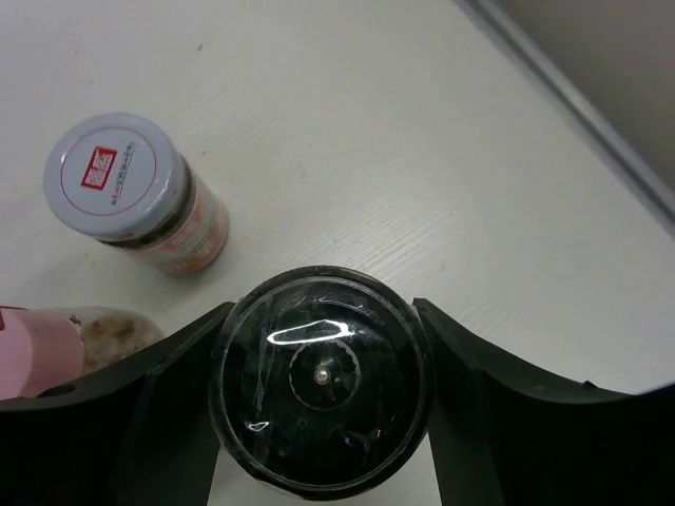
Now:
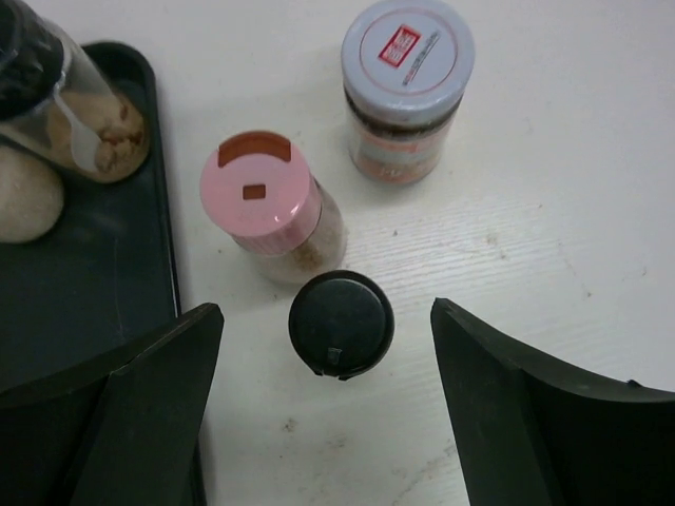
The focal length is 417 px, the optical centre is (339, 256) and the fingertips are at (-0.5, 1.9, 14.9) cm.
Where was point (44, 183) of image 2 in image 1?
out of view
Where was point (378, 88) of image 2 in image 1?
[92, 216]
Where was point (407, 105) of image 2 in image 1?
[126, 221]
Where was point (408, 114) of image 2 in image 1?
[129, 228]
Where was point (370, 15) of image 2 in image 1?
[59, 154]
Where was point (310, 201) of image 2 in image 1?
[56, 349]
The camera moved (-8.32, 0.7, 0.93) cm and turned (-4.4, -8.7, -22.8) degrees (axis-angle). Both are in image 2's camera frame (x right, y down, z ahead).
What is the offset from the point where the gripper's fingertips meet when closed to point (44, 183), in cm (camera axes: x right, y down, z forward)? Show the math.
In image 1: out of view, so can't triangulate
Depth: about 27.0 cm
Right of the camera: about -19.4 cm
Down from the camera: about -4.8 cm
Offset = (right, down, depth) - fingertips = (-19.4, -4.8, 27.0) - (-0.5, 1.9, 14.9) = (-18.9, -6.7, 12.1) cm
Would the fingertips close on that exact spot? no
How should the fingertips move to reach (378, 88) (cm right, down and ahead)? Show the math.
In image 1: (92, 216)
Lens distortion: small
Without the rotation = (92, 216) rotated by (4.4, 8.7, 22.8) degrees = (204, 112)
Shift in x = 204 - 378 = -174 px
Pixels from centre = 204 - 339 = -135 px
Depth = (focal length * move right - pixels from centre * move ahead) / shift = (417 * (-8.32) - (-135) * 0.93) / (-174) = (-3469.44 - (-125.55)) / (-174) = -3343.89 / (-174) = 19.2 cm
Right of the camera = (x - centre x) * depth / focal length = (378 - 339) * 19.2 / 417 = 1.8 cm
Down from the camera = (y - centre y) * depth / focal length = (88 - 256) * 19.2 / 417 = -7.7 cm
Offset = (right, down, depth) - fingertips = (1.8, -7.7, 19.2) - (-0.5, 1.9, 14.9) = (2.3, -9.6, 4.3) cm
Would the fingertips close on that exact spot? no
